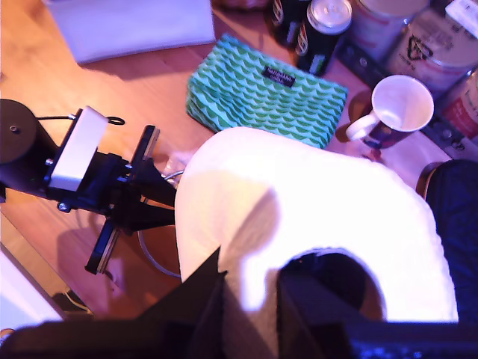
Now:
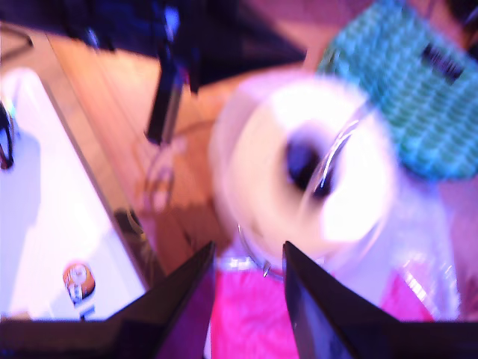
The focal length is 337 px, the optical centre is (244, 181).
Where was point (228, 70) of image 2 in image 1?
moved
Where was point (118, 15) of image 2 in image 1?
moved
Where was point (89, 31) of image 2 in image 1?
moved
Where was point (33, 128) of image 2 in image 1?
out of view
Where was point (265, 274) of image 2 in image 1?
hidden
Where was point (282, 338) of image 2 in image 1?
hidden
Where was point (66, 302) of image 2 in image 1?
out of view
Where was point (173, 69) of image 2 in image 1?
moved
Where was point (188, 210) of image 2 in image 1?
hidden
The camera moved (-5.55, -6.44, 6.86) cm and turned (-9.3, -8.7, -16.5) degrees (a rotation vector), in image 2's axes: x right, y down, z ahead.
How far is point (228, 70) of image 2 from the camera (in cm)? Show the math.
Match in image 1: it moved, so can't triangulate
Depth by eye ≈ 24.5 cm
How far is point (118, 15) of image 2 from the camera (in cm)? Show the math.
Match in image 1: it moved, so can't triangulate
Depth by eye ≈ 21.1 cm
